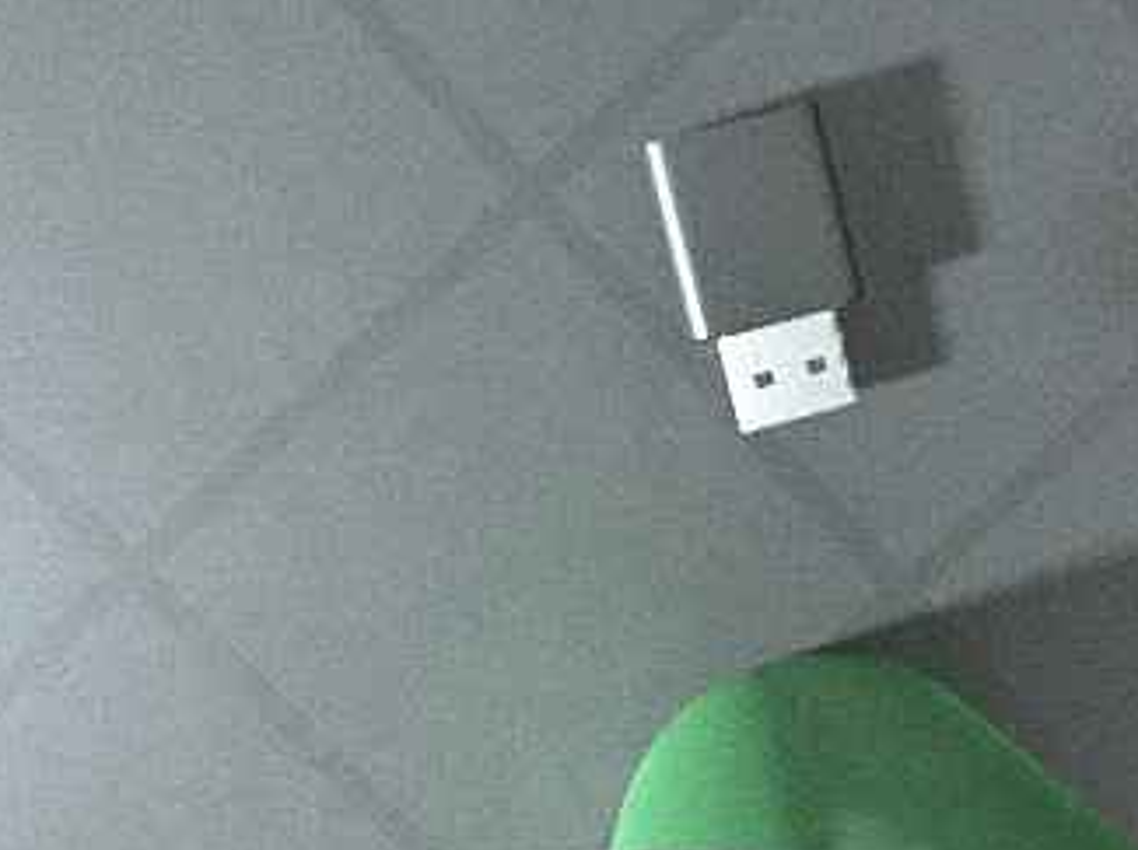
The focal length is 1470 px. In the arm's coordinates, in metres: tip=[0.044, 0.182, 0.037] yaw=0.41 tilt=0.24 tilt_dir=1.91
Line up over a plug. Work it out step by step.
Plug: pixel (761, 257)
Where the gripper would land: (639, 537)
Gap right in the image: about 0.012 m
Gap up in the image: about 0.031 m
Image right, in the arm's axes = (cos(yaw), sin(yaw)) = (cos(0.41), sin(0.41)) = (0.917, 0.399)
Image up, in the arm's axes = (-sin(yaw), cos(yaw)) = (-0.399, 0.917)
Move = gap right * image right + gap up * image up = 0.012 * (0.917, 0.399) + 0.031 * (-0.399, 0.917) = (-0.001, 0.033) m
Target = tip + move = (0.044, 0.182) + (-0.001, 0.033) = (0.043, 0.215) m
Length of the move = sqrt((-0.001)^2 + 0.033^2) = 0.033 m
Lined up before moving (within 0.02 m)? 0.033 >= 0.02, so no
